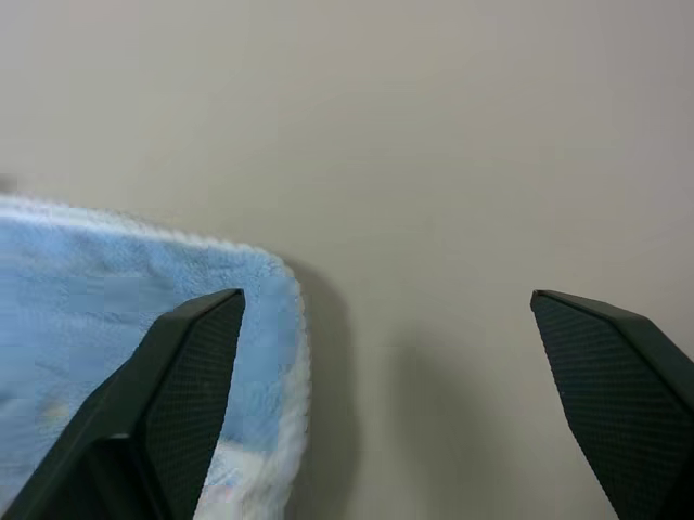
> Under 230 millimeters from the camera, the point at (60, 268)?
yes
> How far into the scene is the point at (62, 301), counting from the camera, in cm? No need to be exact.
16 centimeters
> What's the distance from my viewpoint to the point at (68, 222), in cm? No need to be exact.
16 centimeters
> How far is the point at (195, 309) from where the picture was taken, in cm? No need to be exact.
8 centimeters
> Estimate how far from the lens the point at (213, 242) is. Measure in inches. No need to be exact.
6 inches
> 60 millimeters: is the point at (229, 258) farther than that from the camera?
yes
